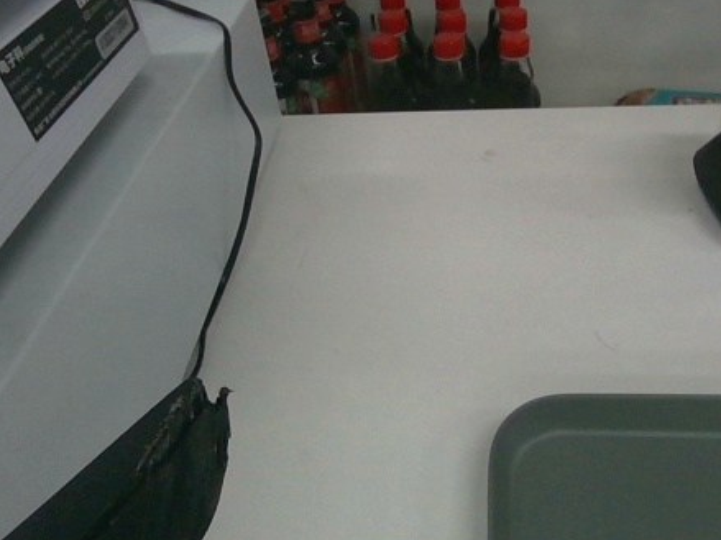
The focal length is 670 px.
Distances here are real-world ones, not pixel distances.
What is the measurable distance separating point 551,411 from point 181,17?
335mm

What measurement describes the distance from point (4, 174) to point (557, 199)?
0.319 meters

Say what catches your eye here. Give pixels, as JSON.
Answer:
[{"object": "black cable", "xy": [247, 212]}]

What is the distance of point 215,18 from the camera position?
43.1 cm

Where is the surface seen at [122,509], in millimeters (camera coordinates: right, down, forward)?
(-27, 27, 77)

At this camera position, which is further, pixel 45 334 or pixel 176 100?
pixel 176 100

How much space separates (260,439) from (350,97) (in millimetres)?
623

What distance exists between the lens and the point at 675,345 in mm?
331

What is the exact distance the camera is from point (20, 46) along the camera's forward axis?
0.812ft

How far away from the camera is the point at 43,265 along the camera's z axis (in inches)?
10.07

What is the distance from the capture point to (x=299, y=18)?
82.6cm

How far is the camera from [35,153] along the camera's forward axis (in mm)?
257

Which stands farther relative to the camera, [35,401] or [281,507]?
[281,507]

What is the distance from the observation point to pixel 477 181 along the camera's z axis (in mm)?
456

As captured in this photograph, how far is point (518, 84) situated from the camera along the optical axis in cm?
70.6

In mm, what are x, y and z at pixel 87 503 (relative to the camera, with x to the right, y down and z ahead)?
(-30, 25, 76)

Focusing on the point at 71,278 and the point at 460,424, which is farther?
the point at 460,424

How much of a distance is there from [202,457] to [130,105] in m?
0.288
